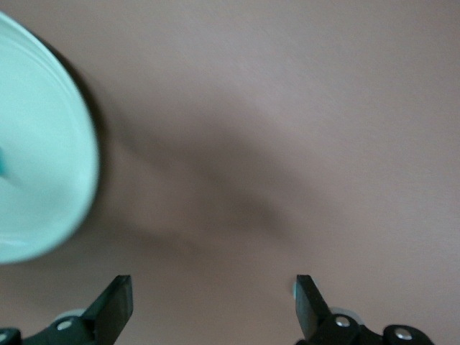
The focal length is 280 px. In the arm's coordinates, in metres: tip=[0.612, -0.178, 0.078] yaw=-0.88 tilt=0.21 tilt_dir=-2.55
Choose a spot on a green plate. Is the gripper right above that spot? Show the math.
Green plate: at (48, 143)
Going straight down, the gripper lands at: (222, 216)
Gap right in the image ≈ -0.139 m
Gap up in the image ≈ 0.069 m
Image right, in the arm's axes = (cos(yaw), sin(yaw)) = (cos(-0.88), sin(-0.88)) = (0.637, -0.771)
Image up, in the arm's axes = (-sin(yaw), cos(yaw)) = (0.771, 0.637)
Move = gap right · image right + gap up · image up = -0.139 · (0.637, -0.771) + 0.069 · (0.771, 0.637) = (-0.035, 0.151) m
Goal = tip + move = (0.612, -0.178) + (-0.035, 0.151) = (0.577, -0.027) m
Length of the move = √((-0.035)² + 0.151²) = 0.155 m
Lined up (within 0.02 m)? 0.155 ≥ 0.02, so no
